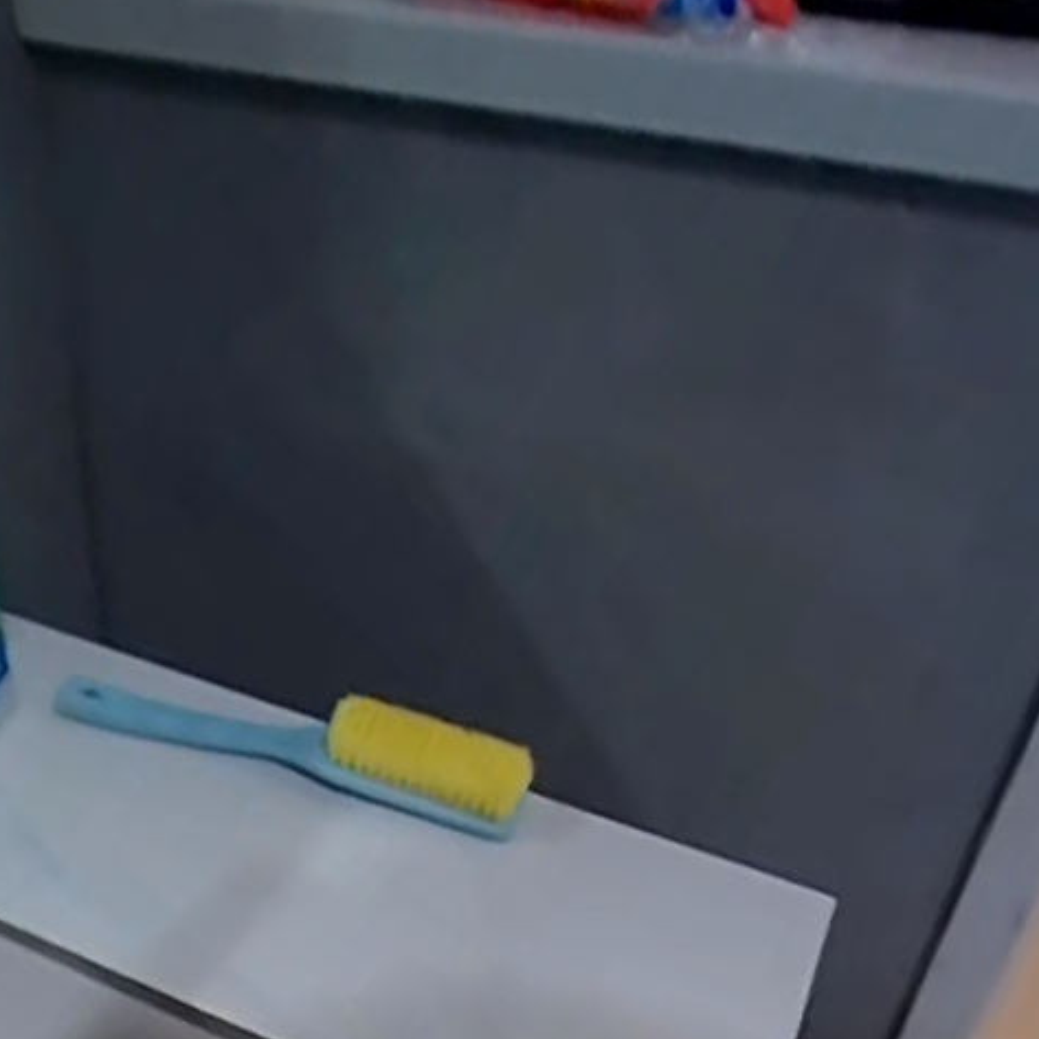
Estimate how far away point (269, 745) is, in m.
0.58
